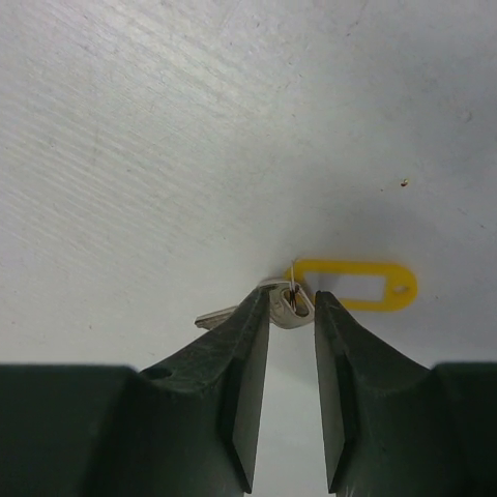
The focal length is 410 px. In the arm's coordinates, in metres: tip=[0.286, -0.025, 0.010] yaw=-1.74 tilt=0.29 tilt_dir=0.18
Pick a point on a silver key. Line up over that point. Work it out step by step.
Silver key: at (288, 318)
Where the gripper would land: (292, 290)
Error right in the picture ≈ -0.001 m
Error up in the picture ≈ -0.015 m
Picture right, in the arm's axes = (cos(yaw), sin(yaw)) = (cos(-1.74), sin(-1.74)) = (-0.168, -0.986)
Picture up, in the arm's axes = (-sin(yaw), cos(yaw)) = (0.986, -0.168)
Move = error right × picture right + error up × picture up = -0.001 × (-0.168, -0.986) + (-0.015) × (0.986, -0.168) = (-0.015, 0.004) m
Goal = tip + move = (0.286, -0.025) + (-0.015, 0.004) = (0.271, -0.021) m
Distance to move = √((-0.015)² + 0.004²) = 0.016 m
Lined up before moving (within 0.02 m)? 0.016 < 0.02, so yes
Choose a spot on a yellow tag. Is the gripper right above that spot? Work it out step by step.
Yellow tag: at (401, 289)
Where the gripper would land: (292, 290)
Error right in the picture ≈ 0.040 m
Error up in the picture ≈ 0.002 m
Picture right, in the arm's axes = (cos(yaw), sin(yaw)) = (cos(-1.74), sin(-1.74)) = (-0.168, -0.986)
Picture up, in the arm's axes = (-sin(yaw), cos(yaw)) = (0.986, -0.168)
Move = error right × picture right + error up × picture up = 0.040 × (-0.168, -0.986) + 0.002 × (0.986, -0.168) = (-0.005, -0.040) m
Goal = tip + move = (0.286, -0.025) + (-0.005, -0.040) = (0.281, -0.065) m
Distance to move = √((-0.005)² + (-0.040)²) = 0.040 m
Lined up (within 0.02 m)? 0.040 ≥ 0.02, so no
